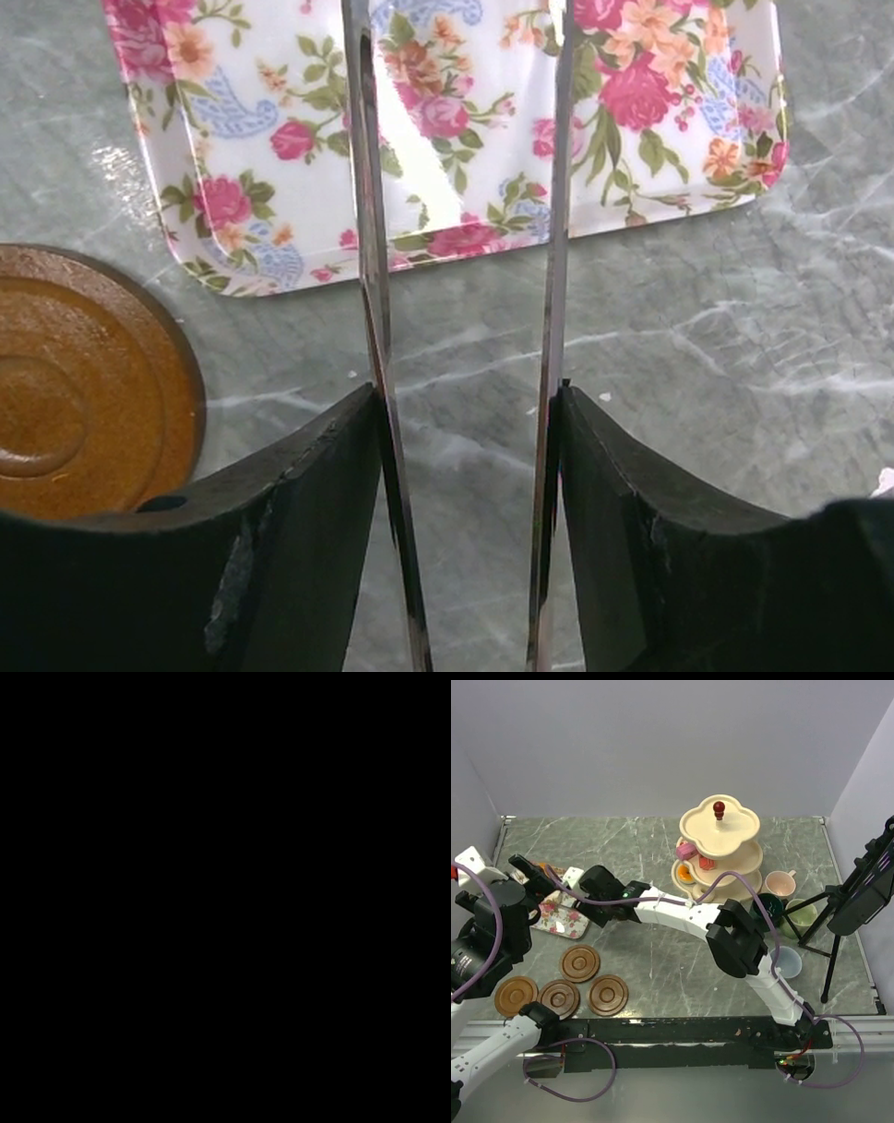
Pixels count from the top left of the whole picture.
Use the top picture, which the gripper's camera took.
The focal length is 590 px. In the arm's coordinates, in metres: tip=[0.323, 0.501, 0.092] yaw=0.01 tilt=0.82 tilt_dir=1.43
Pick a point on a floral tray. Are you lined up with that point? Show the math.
Floral tray: at (226, 238)
Where the gripper would land if lowered straight down: (448, 362)
Gap right in the picture ≈ -0.075 m
Gap up in the picture ≈ 0.044 m
Picture right, in the arm's axes = (cos(yaw), sin(yaw)) = (cos(0.01), sin(0.01)) = (1.000, 0.010)
Picture up, in the arm's axes = (-sin(yaw), cos(yaw)) = (-0.010, 1.000)
Move = gap right × picture right + gap up × picture up = -0.075 × (1.000, 0.010) + 0.044 × (-0.010, 1.000) = (-0.075, 0.043) m
Target = tip + move = (0.323, 0.501) + (-0.075, 0.043) = (0.248, 0.544) m
Length of the move = √((-0.075)² + 0.043²) = 0.086 m
Lined up (within 0.02 m)? 0.086 ≥ 0.02, so no
